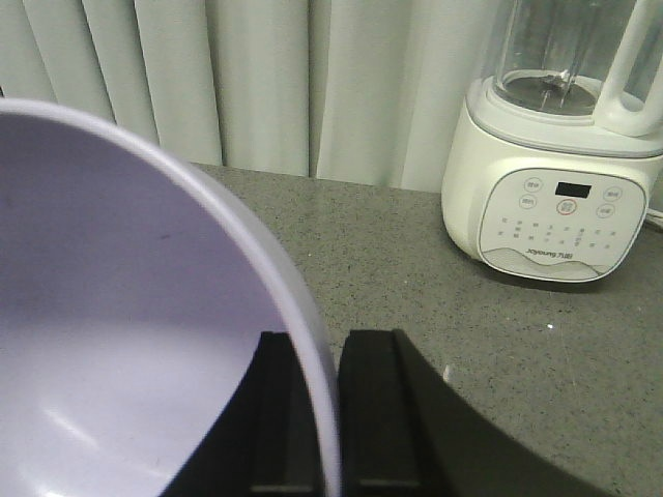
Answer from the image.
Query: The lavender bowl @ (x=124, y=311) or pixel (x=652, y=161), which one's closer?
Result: lavender bowl @ (x=124, y=311)
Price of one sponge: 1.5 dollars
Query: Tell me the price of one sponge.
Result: One sponge costs 1.5 dollars.
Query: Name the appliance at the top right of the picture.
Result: A white Joyoung blender
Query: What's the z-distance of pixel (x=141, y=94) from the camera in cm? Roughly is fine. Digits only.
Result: 72
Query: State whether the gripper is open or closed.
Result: The gripper looks closed.
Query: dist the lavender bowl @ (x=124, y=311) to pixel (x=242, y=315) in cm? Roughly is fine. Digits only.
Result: 4
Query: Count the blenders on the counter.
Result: There is one blender.
